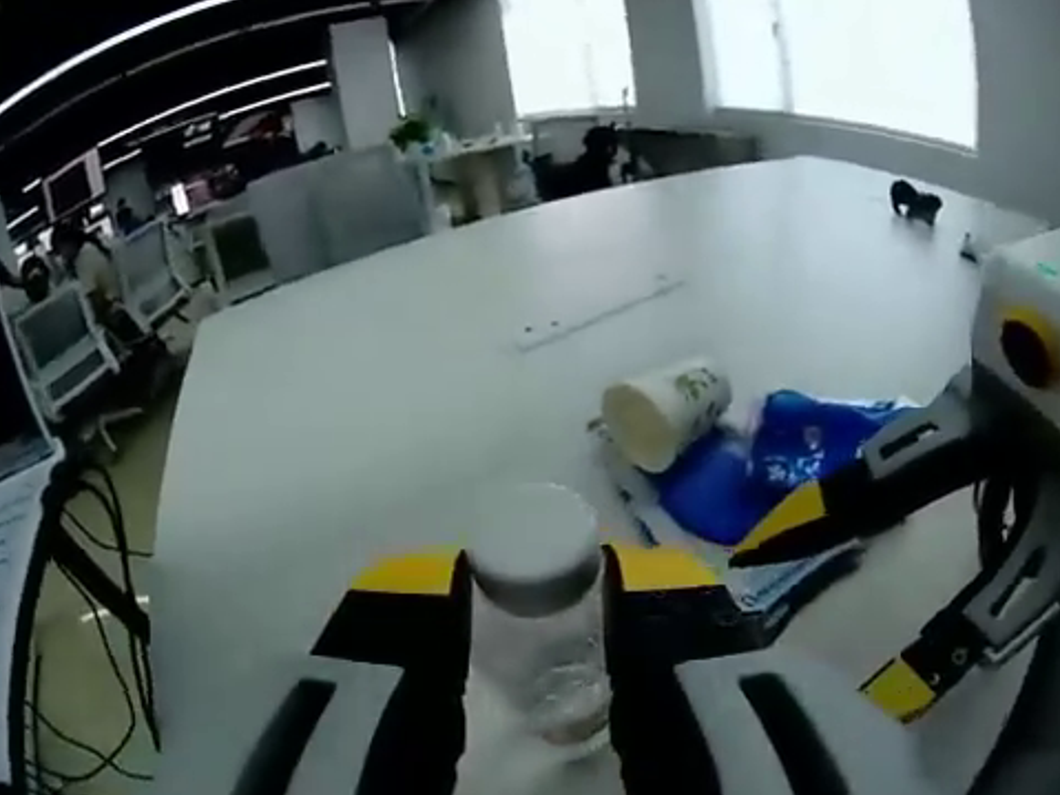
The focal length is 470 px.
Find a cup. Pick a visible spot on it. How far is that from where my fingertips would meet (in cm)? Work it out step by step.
Where the fingertips would meet: at (512, 532), depth ≈ 12.4 cm
Cup: at (664, 408), depth ≈ 29.8 cm
Ahead = object depth - fingertip depth = 29.8 - 12.4 = 17.4 cm
Right of the fingertips ≈ 9.7 cm
Down from the fingertips ≈ -1.3 cm
Straight-line distance = √(ahead² + right² + down²) = √(17.4² + 9.7² + (-1.3)²) = 20.0 cm
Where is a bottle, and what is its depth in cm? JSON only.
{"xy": [536, 556], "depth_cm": 10.0}
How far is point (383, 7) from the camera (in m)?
4.324
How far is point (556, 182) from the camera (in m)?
2.617
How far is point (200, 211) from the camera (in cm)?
249.7
